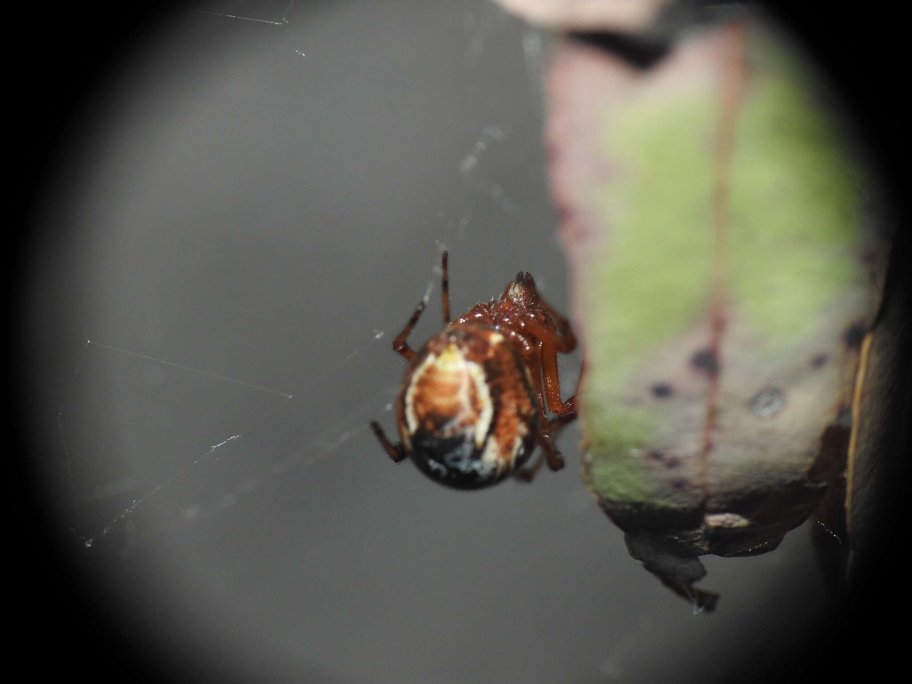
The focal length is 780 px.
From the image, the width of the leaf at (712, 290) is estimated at 0.8 cm.
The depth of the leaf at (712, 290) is 2.0 cm.
